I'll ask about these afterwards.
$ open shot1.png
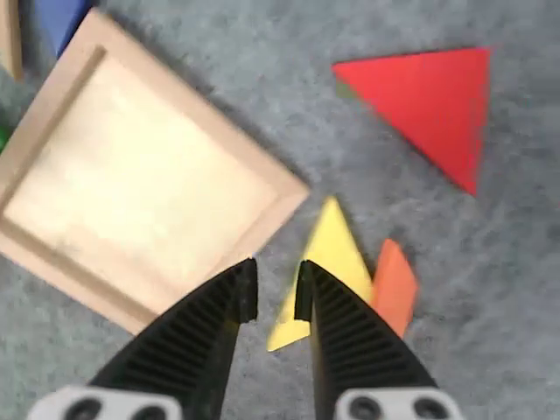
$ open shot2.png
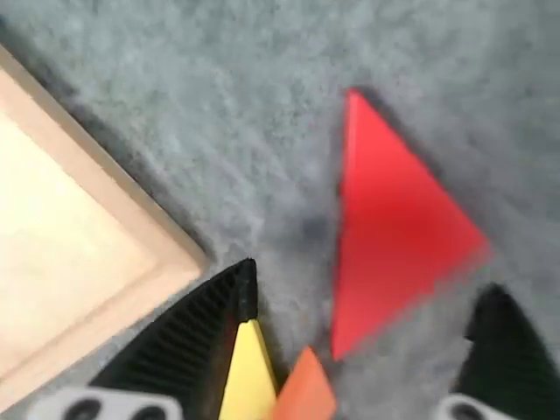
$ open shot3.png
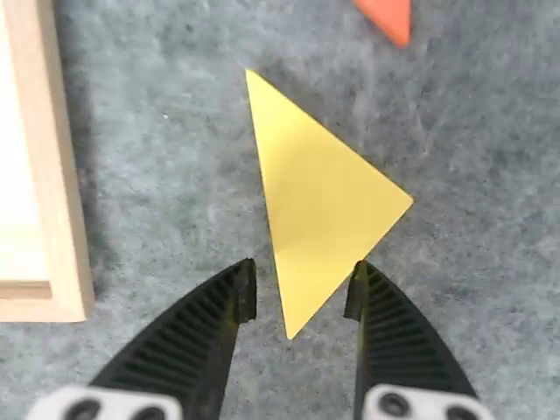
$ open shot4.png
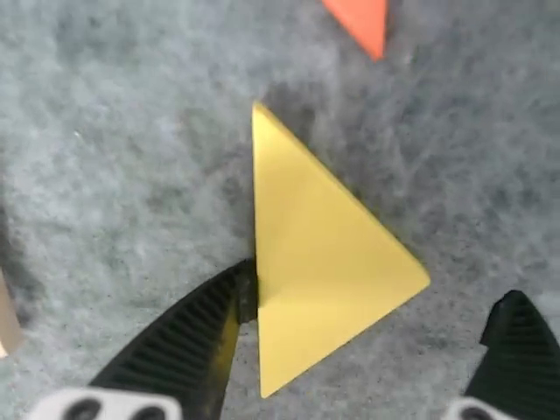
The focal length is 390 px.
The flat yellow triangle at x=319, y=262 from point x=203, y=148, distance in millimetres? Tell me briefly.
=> Close to 45 mm.
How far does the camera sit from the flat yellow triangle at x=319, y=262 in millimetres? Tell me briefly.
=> Looks like 111 mm.
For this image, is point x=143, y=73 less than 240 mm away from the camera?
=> Yes.
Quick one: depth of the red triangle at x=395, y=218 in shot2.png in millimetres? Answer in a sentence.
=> The red triangle at x=395, y=218 in shot2.png sits about 126 mm away.
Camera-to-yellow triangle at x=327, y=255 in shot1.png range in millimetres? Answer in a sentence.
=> The depth is 207 mm.
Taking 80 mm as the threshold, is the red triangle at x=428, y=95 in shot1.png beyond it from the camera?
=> Yes.
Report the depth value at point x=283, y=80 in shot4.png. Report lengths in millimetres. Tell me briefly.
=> 97 mm or so.
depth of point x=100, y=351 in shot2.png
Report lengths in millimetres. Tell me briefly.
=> 156 mm, roughly.
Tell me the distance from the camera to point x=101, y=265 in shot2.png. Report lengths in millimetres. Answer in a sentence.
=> Its depth is about 137 mm.
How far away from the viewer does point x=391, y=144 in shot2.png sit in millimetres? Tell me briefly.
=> About 118 mm.
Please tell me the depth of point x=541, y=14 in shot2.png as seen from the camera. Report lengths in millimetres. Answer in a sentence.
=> Its depth is about 110 mm.
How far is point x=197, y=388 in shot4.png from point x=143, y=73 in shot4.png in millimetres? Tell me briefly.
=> roughly 74 mm
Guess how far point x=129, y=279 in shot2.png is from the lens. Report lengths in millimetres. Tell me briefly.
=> Maybe 140 mm.
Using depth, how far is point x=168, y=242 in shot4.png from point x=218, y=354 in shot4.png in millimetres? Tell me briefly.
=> roughly 41 mm
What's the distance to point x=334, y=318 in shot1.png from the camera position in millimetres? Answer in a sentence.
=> Its depth is about 103 mm.
